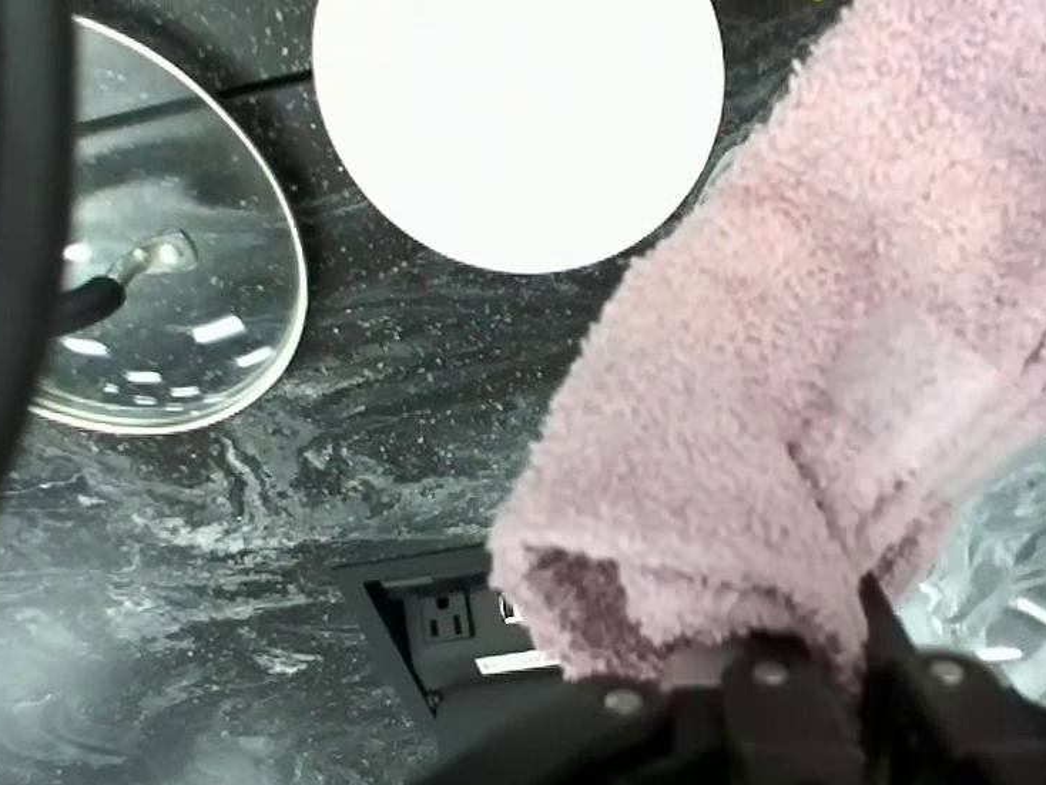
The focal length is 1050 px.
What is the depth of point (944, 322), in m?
0.159
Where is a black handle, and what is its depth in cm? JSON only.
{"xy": [91, 301], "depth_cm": 33.9}
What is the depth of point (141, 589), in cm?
51.7
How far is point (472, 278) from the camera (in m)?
0.401
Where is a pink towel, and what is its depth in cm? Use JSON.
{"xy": [998, 211], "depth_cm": 15.8}
